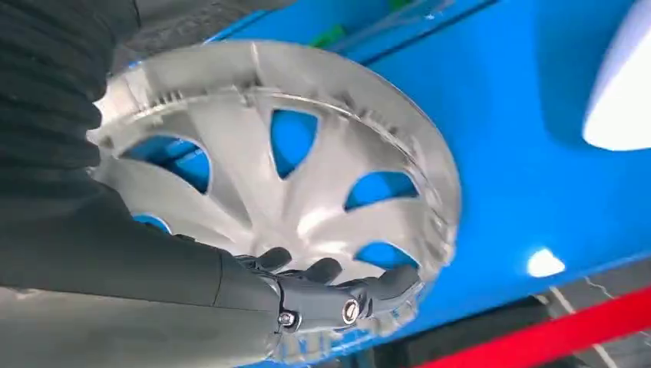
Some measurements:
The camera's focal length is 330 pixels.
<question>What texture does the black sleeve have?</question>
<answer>ribbed folds</answer>
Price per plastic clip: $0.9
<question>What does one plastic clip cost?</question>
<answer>$0.9</answer>
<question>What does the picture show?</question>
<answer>A dark robotic hand is at a silvery-grey plastic wheel cover over a bright blue surface, with a red strip in the corner.</answer>
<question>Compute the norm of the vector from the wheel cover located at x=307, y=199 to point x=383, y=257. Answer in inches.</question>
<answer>5.0 in</answer>
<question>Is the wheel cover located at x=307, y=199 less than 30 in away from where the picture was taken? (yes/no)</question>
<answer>yes</answer>
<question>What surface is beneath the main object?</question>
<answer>a shiny blue surface</answer>
